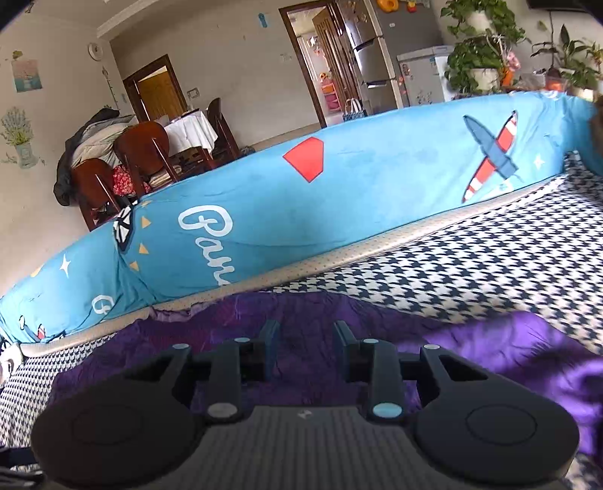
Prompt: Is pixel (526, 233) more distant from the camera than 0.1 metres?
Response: yes

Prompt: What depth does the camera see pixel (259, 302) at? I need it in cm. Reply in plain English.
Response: Measured from the camera, pixel (259, 302) is 35.0 centimetres away.

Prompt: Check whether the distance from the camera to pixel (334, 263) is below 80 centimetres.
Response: yes

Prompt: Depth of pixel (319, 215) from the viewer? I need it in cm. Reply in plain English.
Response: The z-distance from the camera to pixel (319, 215) is 40.7 centimetres.

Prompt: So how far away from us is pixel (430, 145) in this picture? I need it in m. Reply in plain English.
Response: The range from the camera to pixel (430, 145) is 0.372 metres.

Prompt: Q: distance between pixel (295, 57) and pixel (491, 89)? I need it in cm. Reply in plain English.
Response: Measured in 3D, the distance from pixel (295, 57) to pixel (491, 89) is 325.1 centimetres.

